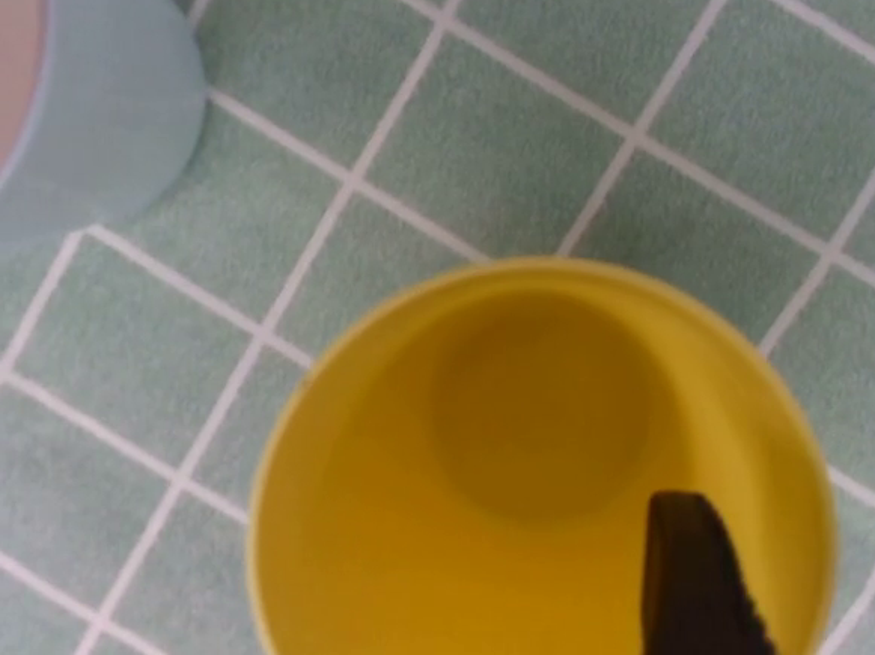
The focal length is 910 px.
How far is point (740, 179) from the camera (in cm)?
20.7
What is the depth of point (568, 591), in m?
0.18
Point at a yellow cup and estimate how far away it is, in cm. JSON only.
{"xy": [512, 429], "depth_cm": 21.1}
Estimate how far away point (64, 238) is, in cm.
21.5
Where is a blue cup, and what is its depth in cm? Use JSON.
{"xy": [107, 100], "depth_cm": 14.8}
